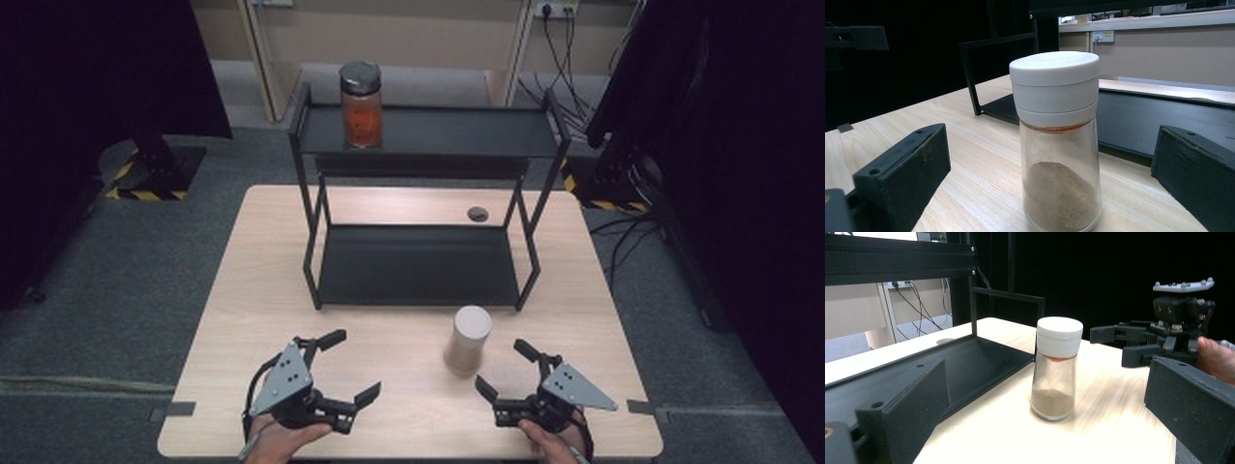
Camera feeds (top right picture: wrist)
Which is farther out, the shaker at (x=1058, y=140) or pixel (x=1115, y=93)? Pixel (x=1115, y=93), it's more distant.
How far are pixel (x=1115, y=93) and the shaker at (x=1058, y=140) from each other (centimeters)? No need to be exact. roughly 36 centimeters
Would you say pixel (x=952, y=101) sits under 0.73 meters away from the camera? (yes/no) yes
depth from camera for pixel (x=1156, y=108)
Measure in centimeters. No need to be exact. I'd say 37 centimeters.
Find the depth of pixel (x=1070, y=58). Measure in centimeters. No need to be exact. It's about 13 centimeters away.
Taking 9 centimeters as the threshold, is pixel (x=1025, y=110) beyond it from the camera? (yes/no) yes
